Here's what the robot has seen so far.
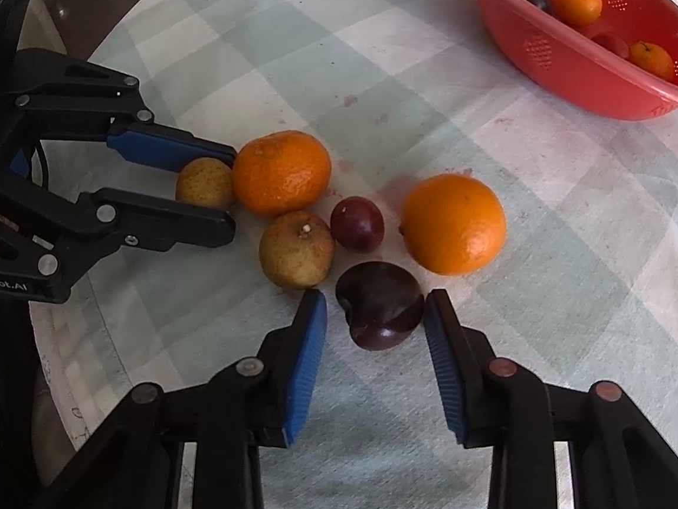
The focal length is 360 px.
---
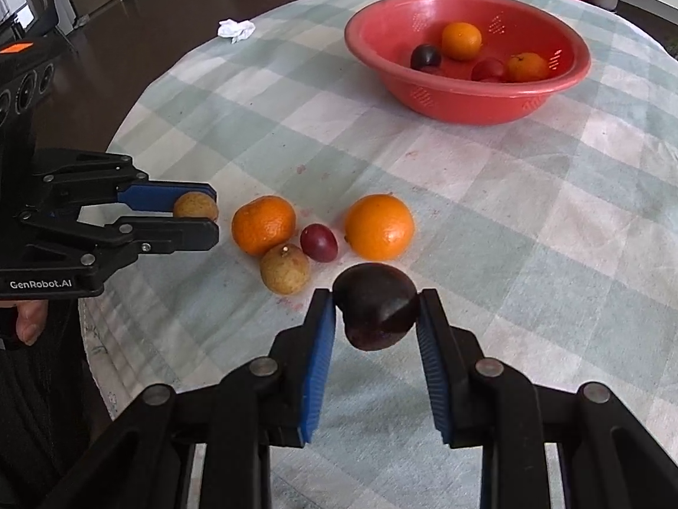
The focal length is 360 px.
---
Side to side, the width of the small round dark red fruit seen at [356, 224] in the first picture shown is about 2 cm.
